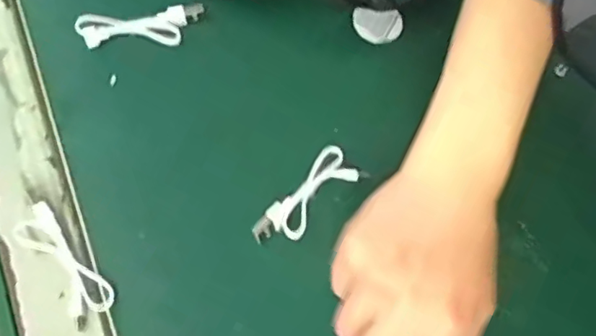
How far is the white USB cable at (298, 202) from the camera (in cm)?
31.7
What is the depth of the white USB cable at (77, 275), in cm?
28.8
